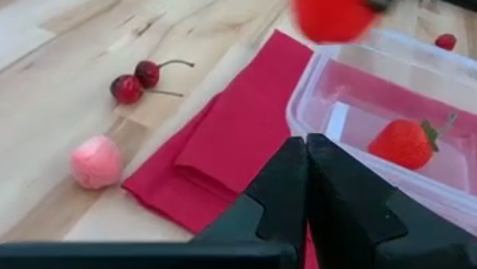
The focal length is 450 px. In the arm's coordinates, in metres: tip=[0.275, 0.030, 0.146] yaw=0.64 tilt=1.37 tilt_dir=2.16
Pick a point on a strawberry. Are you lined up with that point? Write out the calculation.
Strawberry: at (406, 142)
Going straight down, the gripper lands: below the image
Gap right in the image ≈ 0.121 m
Gap up in the image ≈ 0.159 m
Image right, in the arm's axes = (cos(yaw), sin(yaw)) = (cos(0.64), sin(0.64)) = (0.802, 0.597)
Image up, in the arm's axes = (-sin(yaw), cos(yaw)) = (-0.597, 0.802)
Move = gap right * image right + gap up * image up = 0.121 * (0.802, 0.597) + 0.159 * (-0.597, 0.802) = (0.002, 0.200) m
Target = tip + move = (0.275, 0.030) + (0.002, 0.200) = (0.277, 0.230) m
Length of the move = sqrt(0.002^2 + 0.200^2) = 0.200 m
Lined up (within 0.02 m)? 0.200 >= 0.02, so no
